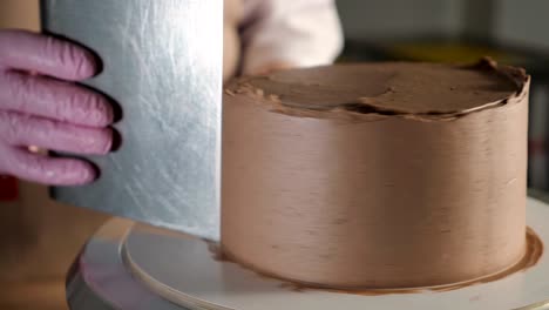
**Compute the depth of the spot at (163, 107) in camera coordinates. I need it in cm. Answer in a sentence.**
From the lens, the spot at (163, 107) is about 81.3 centimetres away.

**Compute the depth of the spot at (4, 150) in camera coordinates. I need it in cm. Answer in a sentence.**
From the lens, the spot at (4, 150) is about 88.7 centimetres away.

**Compute the depth of the cake at (377, 174) in camera coordinates. I need it in cm. Answer in a sentence.**
From the lens, the cake at (377, 174) is about 75.1 centimetres away.

**Compute the depth of the spot at (208, 58) in camera coordinates. I need it in cm. Answer in a sentence.**
From the lens, the spot at (208, 58) is about 80.1 centimetres away.

**Compute the depth of the spot at (373, 132) in camera coordinates. I need it in cm. Answer in a sentence.**
From the lens, the spot at (373, 132) is about 74.6 centimetres away.

**Measure the straight-line distance from the spot at (373, 132) to the cake at (377, 174). I need it in cm. Answer in a sentence.**
In the real scene, the spot at (373, 132) and the cake at (377, 174) are separated by 2.5 centimetres, point to point.

